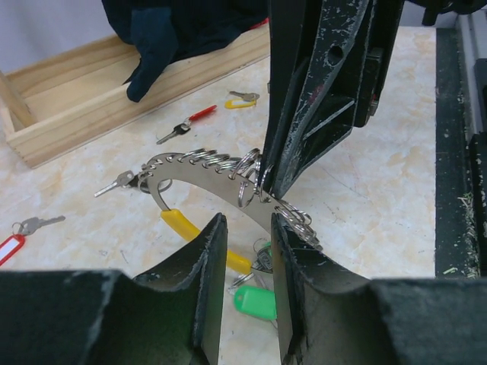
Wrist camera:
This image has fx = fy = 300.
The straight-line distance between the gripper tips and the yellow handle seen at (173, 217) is 8 cm.
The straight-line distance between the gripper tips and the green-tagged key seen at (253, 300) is 12 cm.
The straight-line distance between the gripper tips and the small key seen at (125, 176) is 28 cm.
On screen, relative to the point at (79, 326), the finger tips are higher.
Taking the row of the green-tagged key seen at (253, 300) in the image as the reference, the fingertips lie above it.
